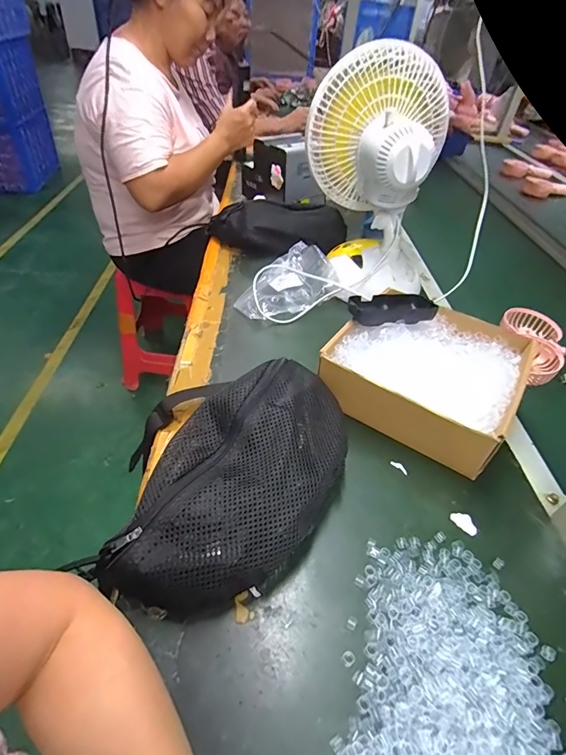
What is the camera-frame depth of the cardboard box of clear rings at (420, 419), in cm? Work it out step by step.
Edges: (330, 338), (508, 430)
True size parallel to the image plane ≈ 25.0 cm
Apparent size = √((508 - 330)² + (430 - 338)²) = 200 px
Focal length ≈ 400 px
Depth = focal length × true size / apparent size = 400 × 25.0 / 200 = 50.0 cm
